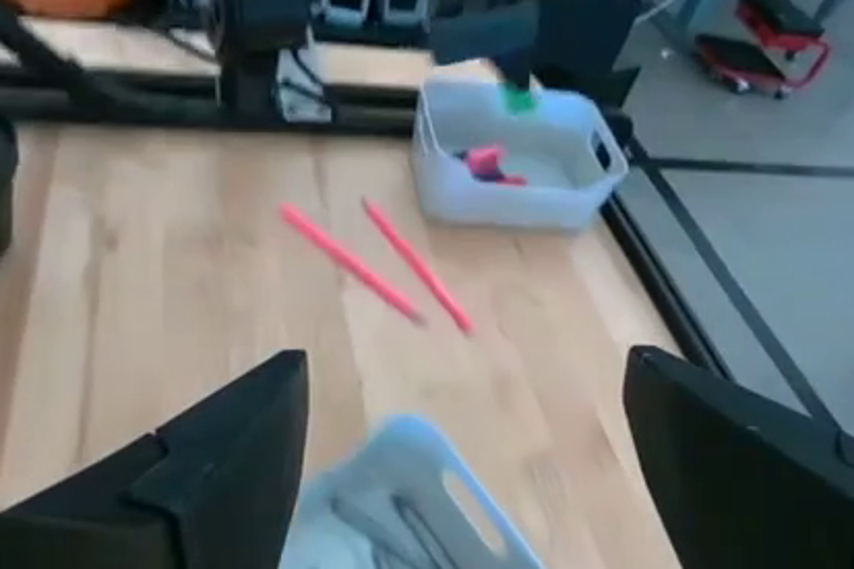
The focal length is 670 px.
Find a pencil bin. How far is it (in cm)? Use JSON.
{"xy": [555, 139], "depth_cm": 74.3}
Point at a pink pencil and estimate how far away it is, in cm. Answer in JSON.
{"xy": [294, 216], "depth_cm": 60.9}
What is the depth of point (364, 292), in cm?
56.7
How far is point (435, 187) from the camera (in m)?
0.635
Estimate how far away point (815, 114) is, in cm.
302.2
